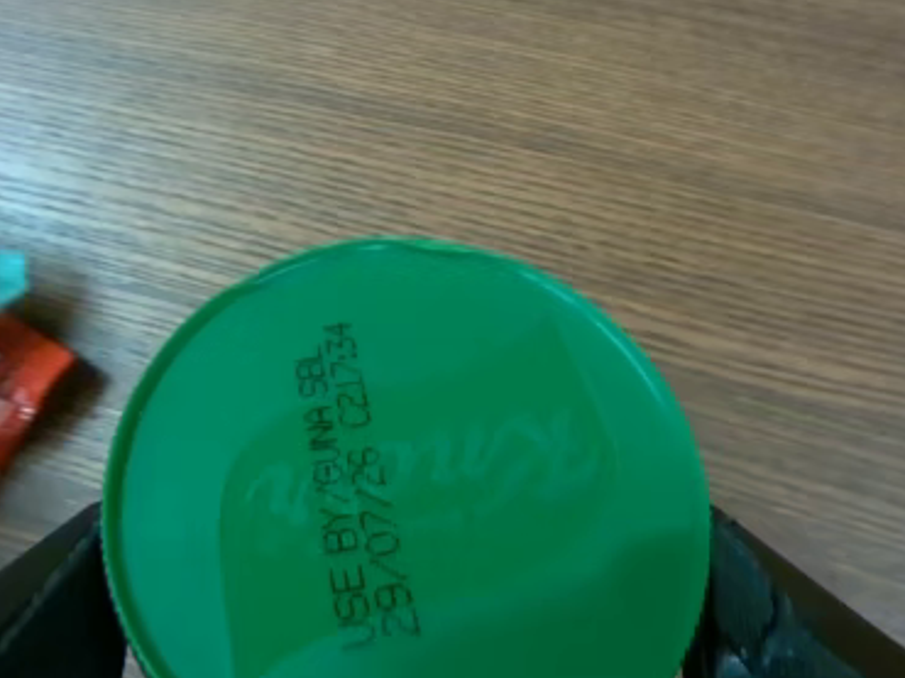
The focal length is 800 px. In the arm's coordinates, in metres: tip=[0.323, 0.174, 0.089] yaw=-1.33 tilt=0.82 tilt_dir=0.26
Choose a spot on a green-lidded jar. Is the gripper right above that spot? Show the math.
Green-lidded jar: pixel (407, 498)
Going straight down, the gripper lands at: (406, 544)
Gap right in the image ≈ 0.001 m
Gap up in the image ≈ 0.004 m
Image right, in the arm's axes = (cos(yaw), sin(yaw)) = (cos(-1.33), sin(-1.33)) = (0.238, -0.971)
Image up, in the arm's axes = (-sin(yaw), cos(yaw)) = (0.971, 0.238)
Move = gap right · image right + gap up · image up = 0.001 · (0.238, -0.971) + 0.004 · (0.971, 0.238) = (0.004, 0.000) m
Target = tip + move = (0.323, 0.174) + (0.004, 0.000) = (0.327, 0.174) m
Distance to move = √(0.004² + 0.000²) = 0.004 m
Lined up (within 0.02 m)? 0.004 < 0.02, so yes
